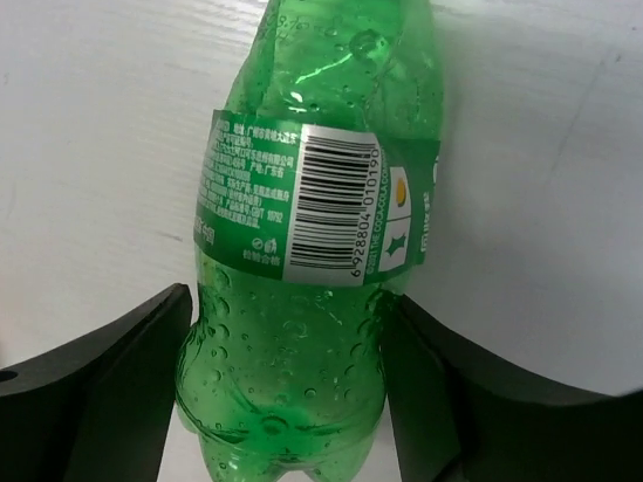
I want to know how far the point at (266, 390) is from the camera. In cm, please.
Answer: 11.0 centimeters
Report the depth value at the point at (411, 384). In cm, please.
Answer: 10.8 centimeters
Is the point at (490, 309) in front of the point at (293, 165), as seen from the camera? Write 1 for yes and 0 for no.
Answer: 0
